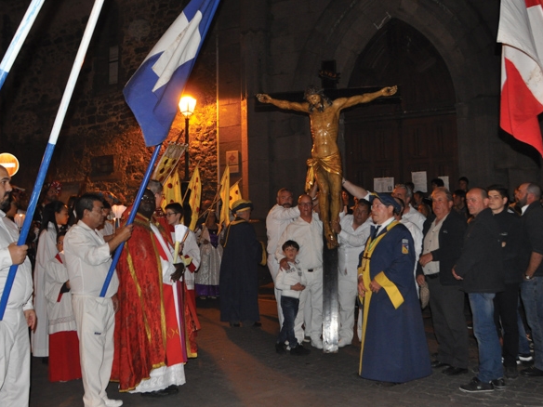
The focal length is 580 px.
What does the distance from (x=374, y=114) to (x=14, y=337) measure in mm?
10992

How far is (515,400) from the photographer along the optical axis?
208 inches

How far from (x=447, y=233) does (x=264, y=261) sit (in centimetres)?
475

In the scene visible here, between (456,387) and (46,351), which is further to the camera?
(46,351)

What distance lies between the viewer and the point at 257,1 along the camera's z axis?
13.9 metres

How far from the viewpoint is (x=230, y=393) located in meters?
5.71

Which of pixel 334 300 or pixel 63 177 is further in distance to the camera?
pixel 63 177

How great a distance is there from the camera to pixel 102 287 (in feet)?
16.7

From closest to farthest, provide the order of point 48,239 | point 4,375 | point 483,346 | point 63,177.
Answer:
point 4,375 → point 483,346 → point 48,239 → point 63,177

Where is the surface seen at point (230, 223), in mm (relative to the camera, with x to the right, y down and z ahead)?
(-694, 337, 9731)

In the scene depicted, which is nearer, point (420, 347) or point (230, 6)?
point (420, 347)

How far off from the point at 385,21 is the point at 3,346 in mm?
11521

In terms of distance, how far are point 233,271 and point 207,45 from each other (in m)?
8.28

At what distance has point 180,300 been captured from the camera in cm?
603

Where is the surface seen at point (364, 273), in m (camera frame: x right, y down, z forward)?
(1.01, 0.76, 6.22)

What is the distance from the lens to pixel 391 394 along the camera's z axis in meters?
5.54

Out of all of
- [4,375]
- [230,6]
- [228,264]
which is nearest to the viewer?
[4,375]

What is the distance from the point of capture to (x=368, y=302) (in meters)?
6.03

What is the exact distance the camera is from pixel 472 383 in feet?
18.5

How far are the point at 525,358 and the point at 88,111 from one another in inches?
590

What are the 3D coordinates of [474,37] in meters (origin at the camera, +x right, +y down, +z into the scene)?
(4.30, -3.51, 12.04)

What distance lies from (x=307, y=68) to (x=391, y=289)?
8674mm

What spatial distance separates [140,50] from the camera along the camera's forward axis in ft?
55.9
